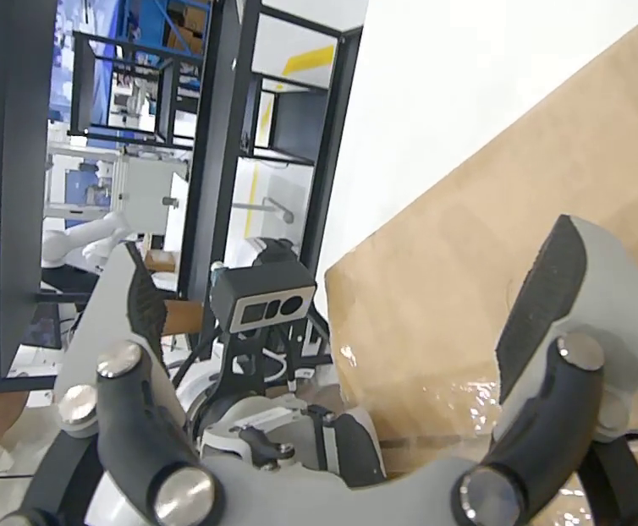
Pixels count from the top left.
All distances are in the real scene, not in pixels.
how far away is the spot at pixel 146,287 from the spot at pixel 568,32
It comes to 13.8in.
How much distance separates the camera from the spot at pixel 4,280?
Roughly 26.2in.
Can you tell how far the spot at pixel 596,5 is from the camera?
10.3in.
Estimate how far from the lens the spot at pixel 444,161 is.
Roughly 16.7in.
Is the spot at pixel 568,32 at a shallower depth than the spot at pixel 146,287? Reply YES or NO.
NO
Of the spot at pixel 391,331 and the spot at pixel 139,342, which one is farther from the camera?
The spot at pixel 391,331 lies farther out.
